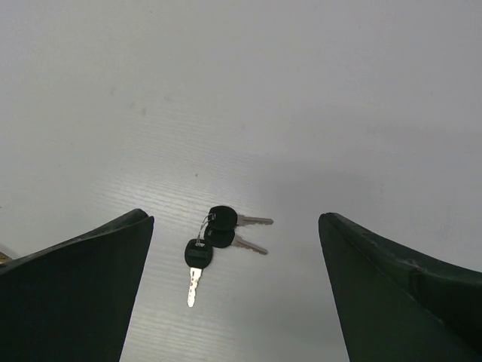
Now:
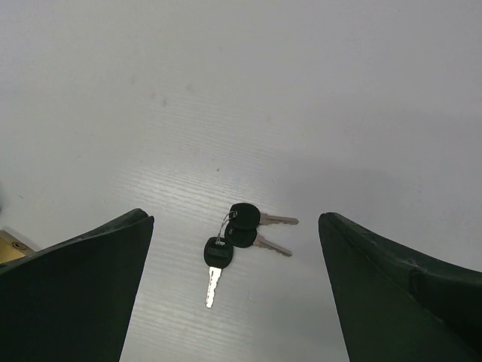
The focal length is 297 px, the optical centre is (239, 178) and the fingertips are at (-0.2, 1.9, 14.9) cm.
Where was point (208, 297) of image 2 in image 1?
[190, 296]
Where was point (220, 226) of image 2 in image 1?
[199, 228]
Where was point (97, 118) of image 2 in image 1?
[76, 127]
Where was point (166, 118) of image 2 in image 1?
[144, 127]
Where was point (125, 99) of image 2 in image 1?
[104, 108]
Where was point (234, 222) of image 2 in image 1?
[213, 224]
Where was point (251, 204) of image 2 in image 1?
[228, 207]
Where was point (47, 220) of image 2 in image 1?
[27, 229]
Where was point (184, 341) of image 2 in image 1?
[167, 340]
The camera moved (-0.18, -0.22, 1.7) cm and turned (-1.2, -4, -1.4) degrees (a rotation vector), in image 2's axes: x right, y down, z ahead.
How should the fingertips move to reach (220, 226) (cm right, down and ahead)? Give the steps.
Match in image 1: (199, 228)
Lens distortion: small
Corrected for the turn = (199, 228) rotated by (1.2, 4, 1.4) degrees = (219, 221)
Disparity in y = 221 - 226 = -5 px, too small to triangulate
Depth by eye ~ 28.1 cm
Right of the camera = (x - centre x) * depth / focal length = (220 - 239) * 28.1 / 297 = -1.8 cm
Down from the camera = (y - centre y) * depth / focal length = (226 - 178) * 28.1 / 297 = 4.5 cm
Offset = (right, down, depth) - fingertips = (-1.8, 4.5, 28.1) - (-0.2, 1.9, 14.9) = (-1.6, 2.6, 13.2) cm
Is that point where the fingertips would close? no
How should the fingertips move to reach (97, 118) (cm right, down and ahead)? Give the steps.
Match in image 1: (76, 127)
Lens distortion: small
Corrected for the turn = (76, 127) rotated by (1.2, 4, 1.4) degrees = (103, 119)
Disparity in x = 103 - 97 = 6 px, too small to triangulate
Depth by eye ~ 31.6 cm
Right of the camera = (x - centre x) * depth / focal length = (97 - 239) * 31.6 / 297 = -15.1 cm
Down from the camera = (y - centre y) * depth / focal length = (118 - 178) * 31.6 / 297 = -6.4 cm
Offset = (right, down, depth) - fingertips = (-15.1, -6.4, 31.6) - (-0.2, 1.9, 14.9) = (-14.9, -8.3, 16.7) cm
Is that point where the fingertips would close? no
